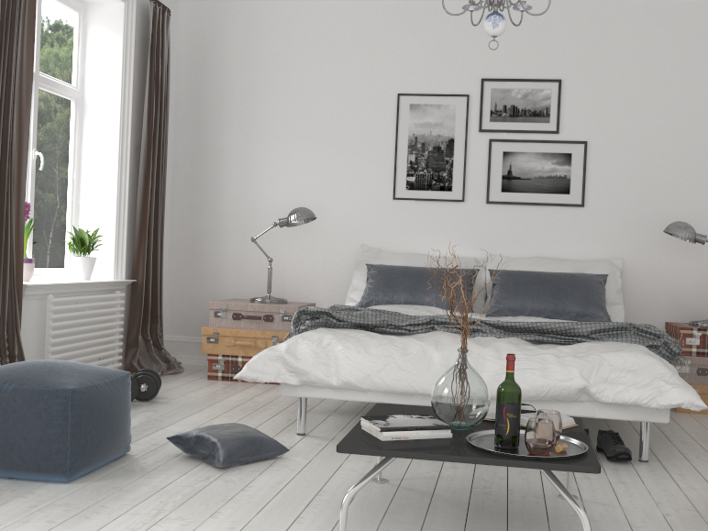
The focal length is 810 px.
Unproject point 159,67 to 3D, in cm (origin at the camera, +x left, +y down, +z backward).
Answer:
(141, -144, -597)

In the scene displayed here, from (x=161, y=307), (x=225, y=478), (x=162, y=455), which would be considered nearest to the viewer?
(x=225, y=478)

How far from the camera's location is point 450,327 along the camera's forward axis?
4.31m

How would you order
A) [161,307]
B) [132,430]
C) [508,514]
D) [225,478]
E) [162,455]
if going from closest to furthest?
[508,514], [225,478], [162,455], [132,430], [161,307]

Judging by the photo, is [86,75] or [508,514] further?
[86,75]

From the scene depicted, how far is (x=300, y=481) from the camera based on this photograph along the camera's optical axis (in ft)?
10.7

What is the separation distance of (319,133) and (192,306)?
171 cm

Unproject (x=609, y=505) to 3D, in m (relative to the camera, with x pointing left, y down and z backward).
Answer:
(-0.98, 0.92, -3.08)

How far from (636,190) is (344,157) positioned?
7.22ft

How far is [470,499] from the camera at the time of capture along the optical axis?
3330 mm

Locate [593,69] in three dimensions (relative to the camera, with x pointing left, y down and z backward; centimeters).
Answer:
(-177, -145, -595)

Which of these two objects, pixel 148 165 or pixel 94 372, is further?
pixel 148 165

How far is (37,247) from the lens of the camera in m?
5.41

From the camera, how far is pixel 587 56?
5962 mm

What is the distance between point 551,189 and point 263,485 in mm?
3639

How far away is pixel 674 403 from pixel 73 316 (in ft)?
11.4

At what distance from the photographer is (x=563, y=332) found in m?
4.17

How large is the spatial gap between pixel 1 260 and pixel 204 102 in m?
2.61

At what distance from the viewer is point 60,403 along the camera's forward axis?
3.12 meters

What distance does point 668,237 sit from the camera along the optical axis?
5856 millimetres

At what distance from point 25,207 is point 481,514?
3.35 meters

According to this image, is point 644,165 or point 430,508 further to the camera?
point 644,165

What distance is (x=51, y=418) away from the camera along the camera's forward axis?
10.2ft
